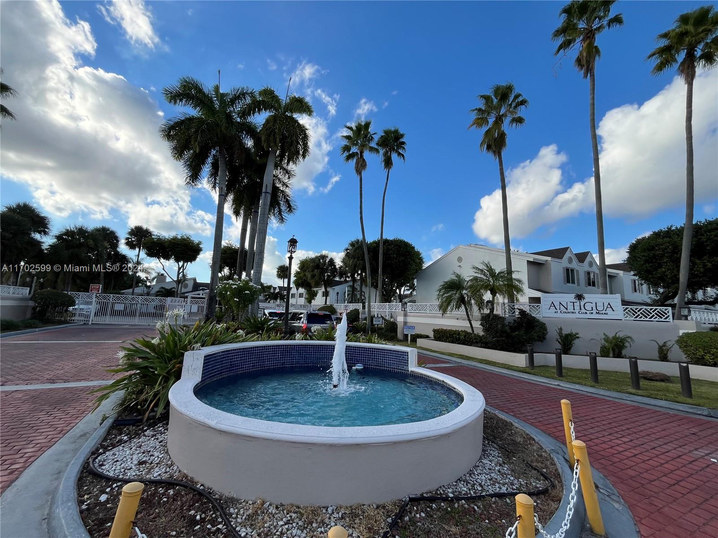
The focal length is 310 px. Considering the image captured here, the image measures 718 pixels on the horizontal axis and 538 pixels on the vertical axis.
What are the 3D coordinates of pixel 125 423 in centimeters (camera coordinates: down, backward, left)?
(225, -445, 340)

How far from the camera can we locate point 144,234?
44.0 meters

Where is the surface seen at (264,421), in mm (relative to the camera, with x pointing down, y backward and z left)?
(1474, -2943, 907)

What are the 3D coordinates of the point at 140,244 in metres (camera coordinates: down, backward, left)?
(-3.51, -43.84, 31.43)

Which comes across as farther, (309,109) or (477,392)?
(309,109)

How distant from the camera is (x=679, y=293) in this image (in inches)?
540

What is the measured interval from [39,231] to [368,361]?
35476 millimetres

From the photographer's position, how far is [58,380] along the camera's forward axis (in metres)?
6.87

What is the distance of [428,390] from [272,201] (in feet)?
59.9

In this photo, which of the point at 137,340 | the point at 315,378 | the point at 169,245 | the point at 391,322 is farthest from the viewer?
the point at 169,245

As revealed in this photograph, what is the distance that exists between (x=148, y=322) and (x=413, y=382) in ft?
78.7

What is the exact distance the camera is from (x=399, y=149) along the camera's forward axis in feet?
81.9

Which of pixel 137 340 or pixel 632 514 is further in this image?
pixel 137 340

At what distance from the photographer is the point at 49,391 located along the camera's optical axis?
19.9ft

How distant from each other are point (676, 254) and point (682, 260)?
11.5m

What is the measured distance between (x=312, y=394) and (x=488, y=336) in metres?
10.2

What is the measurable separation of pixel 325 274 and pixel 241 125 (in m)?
28.3

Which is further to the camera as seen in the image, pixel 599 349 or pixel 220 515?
pixel 599 349

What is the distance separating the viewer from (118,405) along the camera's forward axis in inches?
189

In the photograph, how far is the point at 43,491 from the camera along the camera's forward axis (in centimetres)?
288

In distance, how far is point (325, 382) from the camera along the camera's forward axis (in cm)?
668

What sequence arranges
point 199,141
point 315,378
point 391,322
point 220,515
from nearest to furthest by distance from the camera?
1. point 220,515
2. point 315,378
3. point 199,141
4. point 391,322

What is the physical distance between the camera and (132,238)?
43.7 meters
